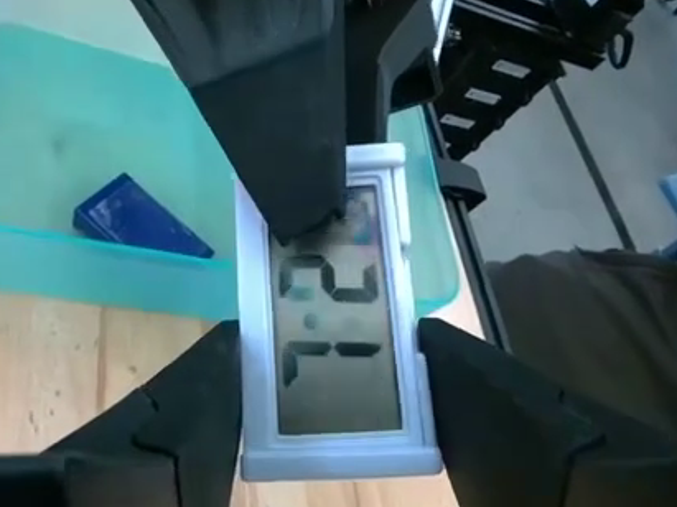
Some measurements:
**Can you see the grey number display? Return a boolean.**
true

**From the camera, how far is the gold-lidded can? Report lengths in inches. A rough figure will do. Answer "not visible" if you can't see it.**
not visible

